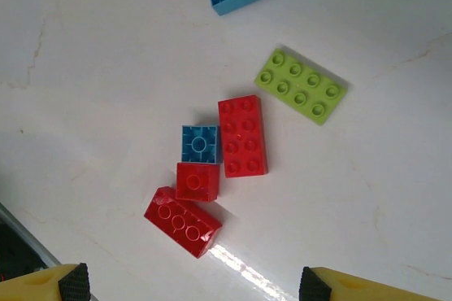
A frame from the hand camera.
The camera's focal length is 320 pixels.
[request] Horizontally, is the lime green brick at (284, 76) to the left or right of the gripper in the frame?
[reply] right
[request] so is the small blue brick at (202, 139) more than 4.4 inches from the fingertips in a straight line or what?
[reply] yes
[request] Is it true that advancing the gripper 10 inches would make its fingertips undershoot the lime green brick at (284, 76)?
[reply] no
